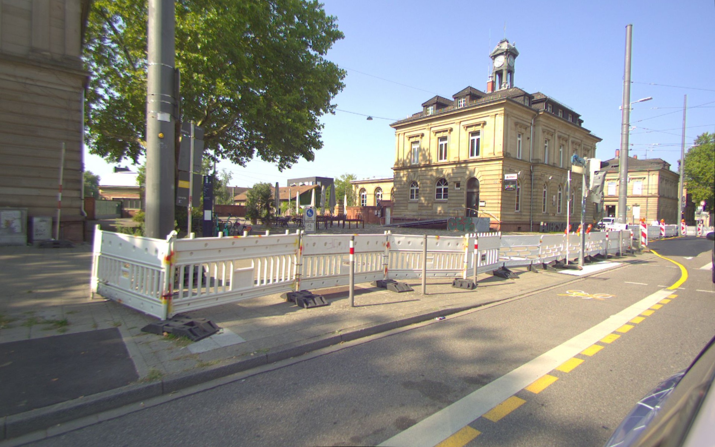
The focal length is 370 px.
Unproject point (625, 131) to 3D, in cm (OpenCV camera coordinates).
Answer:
(1749, -542, 2370)

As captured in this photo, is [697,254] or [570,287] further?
[697,254]

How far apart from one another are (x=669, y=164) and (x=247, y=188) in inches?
2843

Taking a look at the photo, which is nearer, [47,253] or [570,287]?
[570,287]

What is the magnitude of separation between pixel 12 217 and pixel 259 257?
9873 millimetres

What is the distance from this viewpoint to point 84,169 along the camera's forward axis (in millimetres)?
13034

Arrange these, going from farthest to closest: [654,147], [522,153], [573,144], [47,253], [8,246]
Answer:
[573,144] → [522,153] → [654,147] → [8,246] → [47,253]

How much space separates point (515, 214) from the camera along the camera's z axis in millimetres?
30741

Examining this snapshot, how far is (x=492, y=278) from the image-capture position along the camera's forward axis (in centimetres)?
914

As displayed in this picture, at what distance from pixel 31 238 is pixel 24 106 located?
3.79 m

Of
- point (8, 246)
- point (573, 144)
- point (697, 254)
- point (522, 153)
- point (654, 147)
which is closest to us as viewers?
point (8, 246)

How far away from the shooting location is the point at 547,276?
31.7 ft

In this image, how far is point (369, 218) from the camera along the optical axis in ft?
139

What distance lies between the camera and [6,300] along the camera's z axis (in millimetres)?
5351

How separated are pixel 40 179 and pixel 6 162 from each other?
0.85 metres

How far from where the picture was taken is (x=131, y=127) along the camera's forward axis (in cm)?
2576

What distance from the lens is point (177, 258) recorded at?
4534mm

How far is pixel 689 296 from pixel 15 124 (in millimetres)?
17504

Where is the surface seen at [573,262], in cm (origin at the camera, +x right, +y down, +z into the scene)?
(731, 138, 1225)

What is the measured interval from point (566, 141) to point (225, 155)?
32.3 metres

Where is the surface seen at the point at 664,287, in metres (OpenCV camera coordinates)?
(7.00, 1.47, 8.29)

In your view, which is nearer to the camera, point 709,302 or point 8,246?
point 709,302

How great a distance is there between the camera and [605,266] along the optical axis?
11540 millimetres
